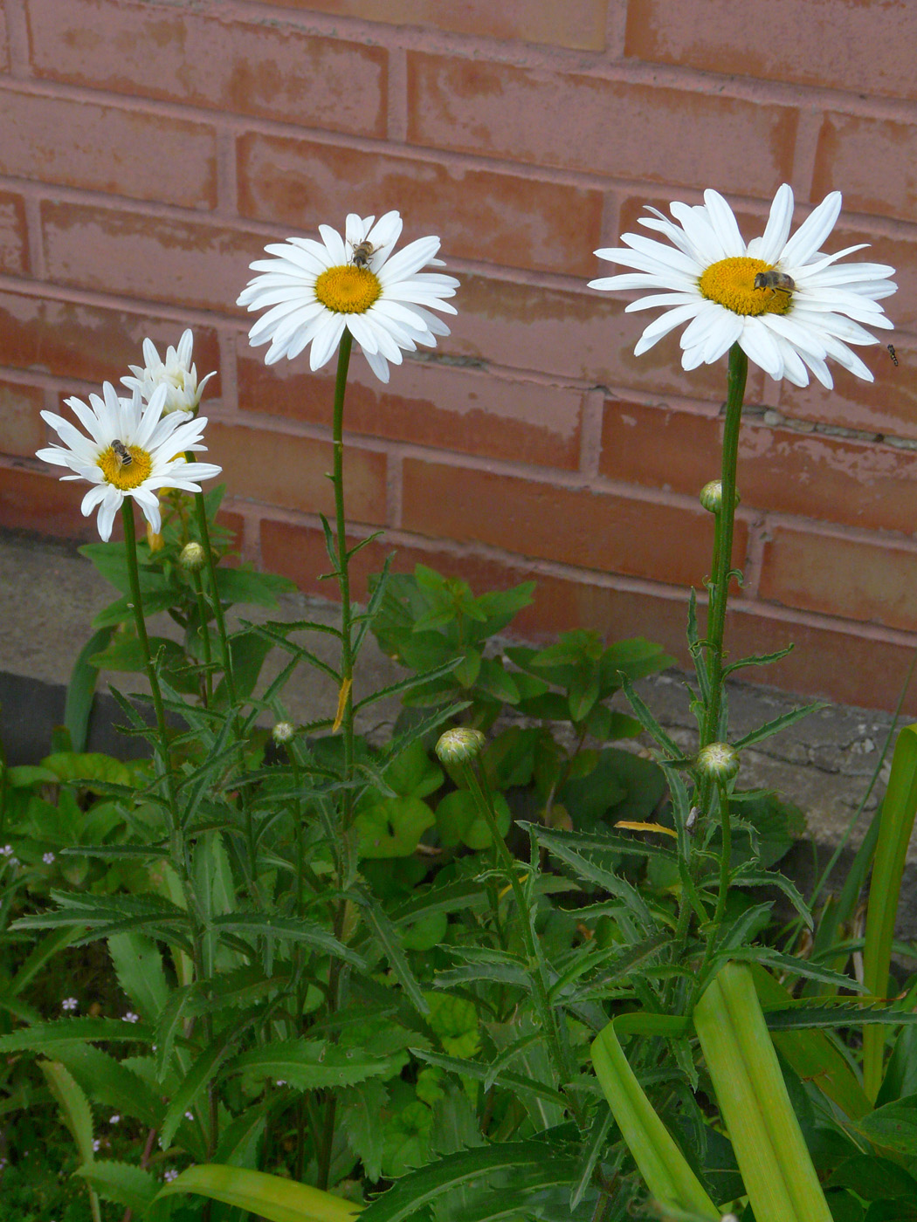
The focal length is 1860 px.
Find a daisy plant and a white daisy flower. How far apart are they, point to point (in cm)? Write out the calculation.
Daisy plant: pixel (333, 321), depth: about 70.3 cm
White daisy flower: pixel (754, 289), depth: about 62.8 cm
Gap across the image: about 14.7 cm
Depth gap = 70.3 - 62.8 = 7.5 cm
Total distance = sqrt(gap across the image^2 + depth gap^2) = sqrt(14.7^2 + 7.5^2) = 16.5 cm
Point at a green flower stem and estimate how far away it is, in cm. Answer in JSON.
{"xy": [342, 718], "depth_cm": 79.6}
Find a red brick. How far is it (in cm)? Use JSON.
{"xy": [598, 125], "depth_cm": 103.4}
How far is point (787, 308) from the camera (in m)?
0.634
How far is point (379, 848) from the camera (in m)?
1.046
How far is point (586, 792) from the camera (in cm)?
108.5
